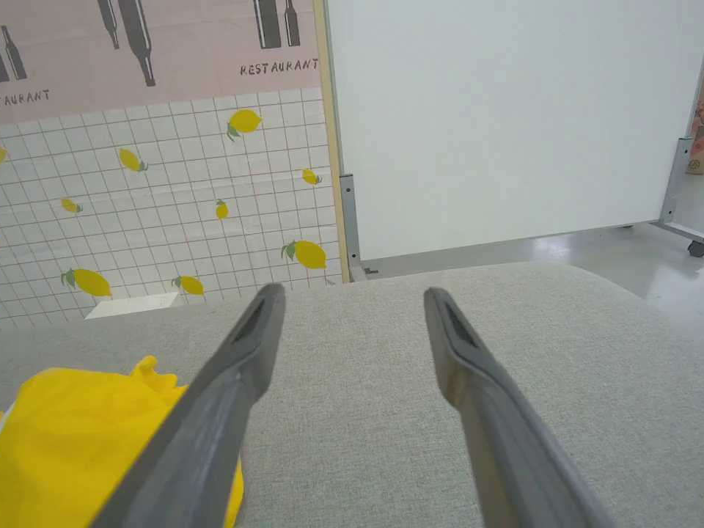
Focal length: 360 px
Prompt: What depth does the camera see pixel (377, 273) at?
A. 93.5 inches B. 178.2 inches C. 49.1 inches
Response: C

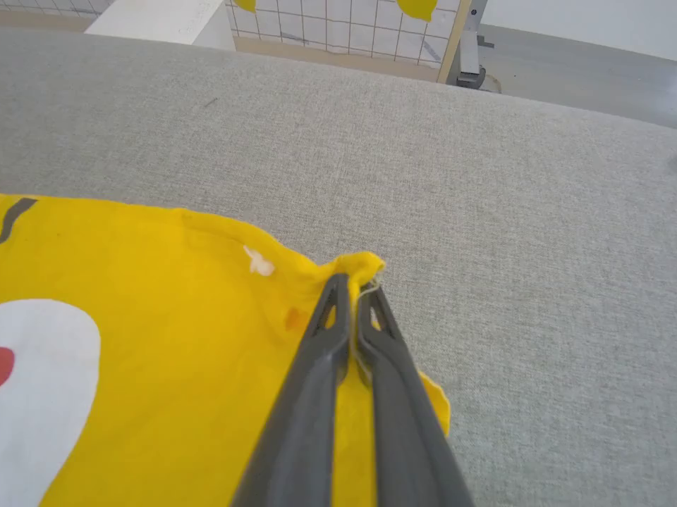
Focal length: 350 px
Prompt: What depth does the camera see pixel (545, 456) at?
A. 9.3 inches B. 27.0 inches C. 5.4 inches D. 15.8 inches
Response: C

